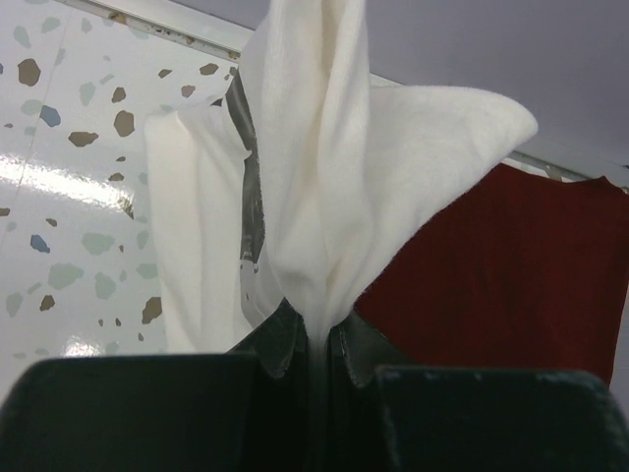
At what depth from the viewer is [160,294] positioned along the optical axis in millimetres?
290

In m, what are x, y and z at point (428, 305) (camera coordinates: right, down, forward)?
(0.085, 0.051, 0.310)

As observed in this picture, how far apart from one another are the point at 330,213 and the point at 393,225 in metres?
0.028

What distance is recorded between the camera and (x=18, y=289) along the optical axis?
27.3 centimetres

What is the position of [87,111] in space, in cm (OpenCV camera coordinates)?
(-17.0, -9.4, 27.7)

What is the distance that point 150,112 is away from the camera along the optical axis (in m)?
0.284

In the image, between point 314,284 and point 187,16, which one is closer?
point 314,284

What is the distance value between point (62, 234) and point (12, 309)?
0.063 metres

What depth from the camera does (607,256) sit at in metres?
0.342

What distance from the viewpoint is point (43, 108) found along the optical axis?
271mm

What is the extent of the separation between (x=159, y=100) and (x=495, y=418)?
0.312 metres

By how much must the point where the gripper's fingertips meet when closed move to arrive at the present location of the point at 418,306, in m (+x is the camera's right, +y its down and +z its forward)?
(0.078, 0.033, 0.159)

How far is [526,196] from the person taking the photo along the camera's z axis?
0.327 meters

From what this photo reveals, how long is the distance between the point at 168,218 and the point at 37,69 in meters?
0.141

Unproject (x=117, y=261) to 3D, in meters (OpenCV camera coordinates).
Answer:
(-0.152, 0.014, 0.284)

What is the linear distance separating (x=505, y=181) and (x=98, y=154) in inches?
12.60

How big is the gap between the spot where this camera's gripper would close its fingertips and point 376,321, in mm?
165

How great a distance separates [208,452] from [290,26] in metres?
0.111

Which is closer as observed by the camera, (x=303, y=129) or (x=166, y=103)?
(x=303, y=129)

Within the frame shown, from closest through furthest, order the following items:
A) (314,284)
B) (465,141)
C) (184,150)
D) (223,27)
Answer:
(314,284)
(465,141)
(184,150)
(223,27)

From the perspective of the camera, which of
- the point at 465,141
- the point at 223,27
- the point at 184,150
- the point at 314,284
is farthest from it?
the point at 223,27

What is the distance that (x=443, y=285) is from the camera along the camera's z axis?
31.2cm

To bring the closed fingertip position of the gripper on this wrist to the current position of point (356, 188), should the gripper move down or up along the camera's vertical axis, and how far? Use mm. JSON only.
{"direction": "up", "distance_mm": 33}

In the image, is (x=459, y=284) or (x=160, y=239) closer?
(x=160, y=239)

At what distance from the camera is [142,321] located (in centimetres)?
28.9

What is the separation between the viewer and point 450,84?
11.99 inches

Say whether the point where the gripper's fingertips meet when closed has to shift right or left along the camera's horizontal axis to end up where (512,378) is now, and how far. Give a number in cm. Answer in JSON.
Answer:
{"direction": "right", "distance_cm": 1.8}
